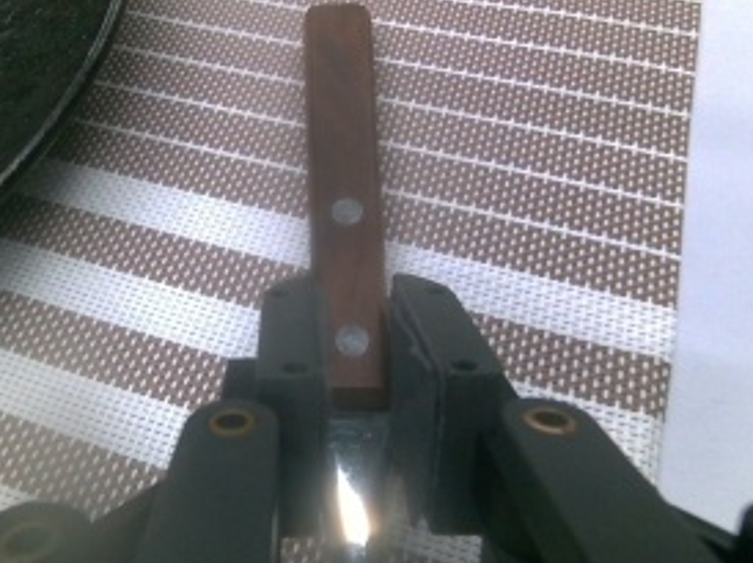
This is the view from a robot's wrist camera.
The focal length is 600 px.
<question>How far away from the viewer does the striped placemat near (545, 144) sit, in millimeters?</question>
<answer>Approximately 127 millimeters.</answer>
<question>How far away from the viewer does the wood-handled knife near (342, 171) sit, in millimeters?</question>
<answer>Approximately 103 millimeters.</answer>
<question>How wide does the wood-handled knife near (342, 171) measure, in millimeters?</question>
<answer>It measures about 12 millimeters.</answer>
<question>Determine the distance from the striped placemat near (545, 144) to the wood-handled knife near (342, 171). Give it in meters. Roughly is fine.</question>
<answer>~0.05 meters</answer>
